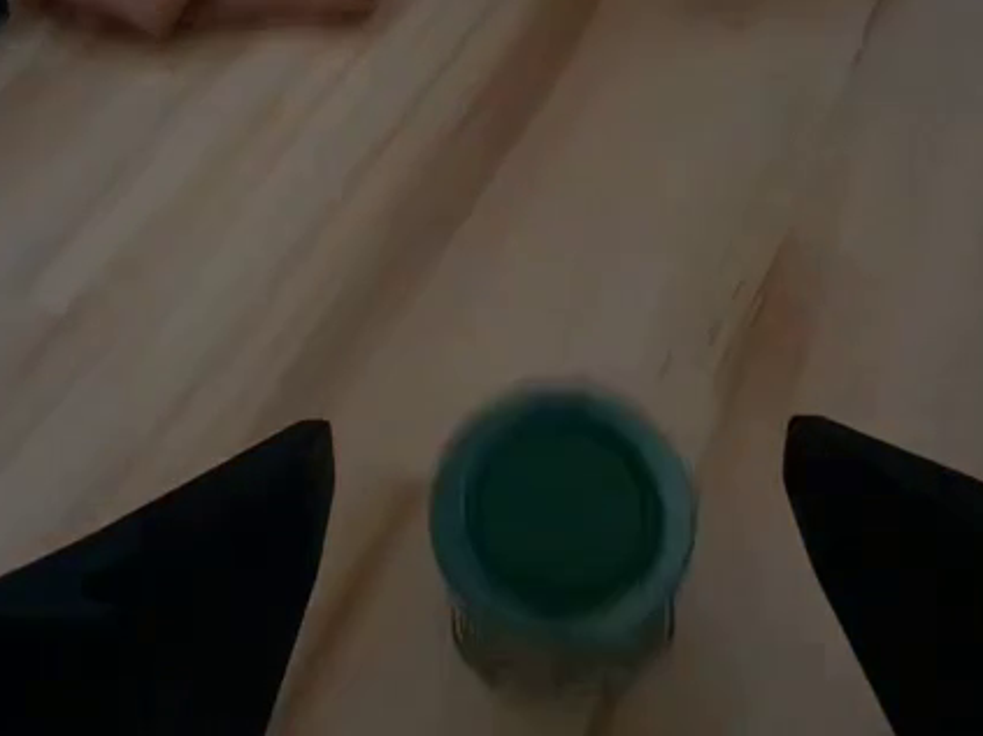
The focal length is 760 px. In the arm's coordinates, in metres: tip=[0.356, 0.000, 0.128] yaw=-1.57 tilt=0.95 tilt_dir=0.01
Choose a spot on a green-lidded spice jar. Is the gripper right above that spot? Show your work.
Green-lidded spice jar: pixel (565, 516)
Going straight down, the gripper lands at: (558, 511)
Offset right in the image ≈ 0.001 m
Offset up in the image ≈ -0.001 m
Image right, in the arm's axes = (cos(yaw), sin(yaw)) = (cos(-1.57), sin(-1.57)) = (0.001, -1.000)
Image up, in the arm's axes = (-sin(yaw), cos(yaw)) = (1.000, 0.001)
Move = offset right × image right + offset up × image up = 0.001 × (0.001, -1.000) + (-0.001) × (1.000, 0.001) = (-0.001, -0.001) m
Target = tip + move = (0.356, 0.000) + (-0.001, -0.001) = (0.355, -0.001) m
Length of the move = √((-0.001)² + (-0.001)²) = 0.001 m
Lined up (within 0.02 m)? 0.001 < 0.02, so yes
